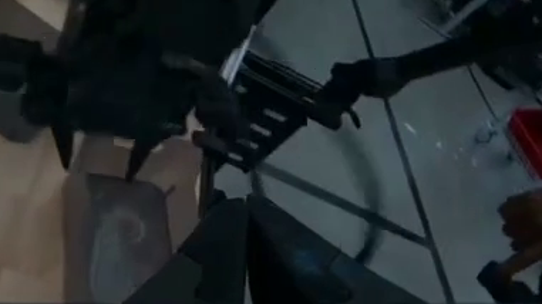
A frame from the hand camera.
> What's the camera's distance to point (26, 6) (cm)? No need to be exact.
Approx. 59 cm
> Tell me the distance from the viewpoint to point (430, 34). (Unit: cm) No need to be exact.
Approx. 486 cm
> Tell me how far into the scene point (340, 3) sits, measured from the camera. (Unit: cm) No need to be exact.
Approx. 396 cm
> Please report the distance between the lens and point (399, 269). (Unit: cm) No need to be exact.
Approx. 221 cm
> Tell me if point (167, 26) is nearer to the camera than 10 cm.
No
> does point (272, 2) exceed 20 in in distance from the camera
Yes
